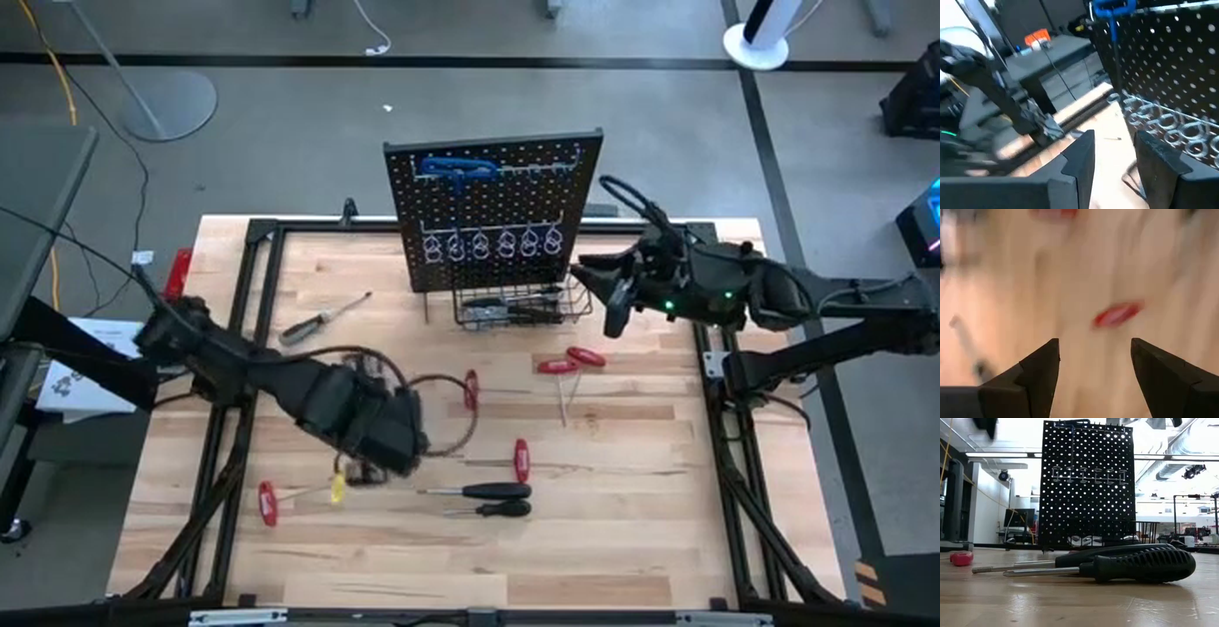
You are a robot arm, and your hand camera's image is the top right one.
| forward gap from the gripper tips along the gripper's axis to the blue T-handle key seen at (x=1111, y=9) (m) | 0.186 |
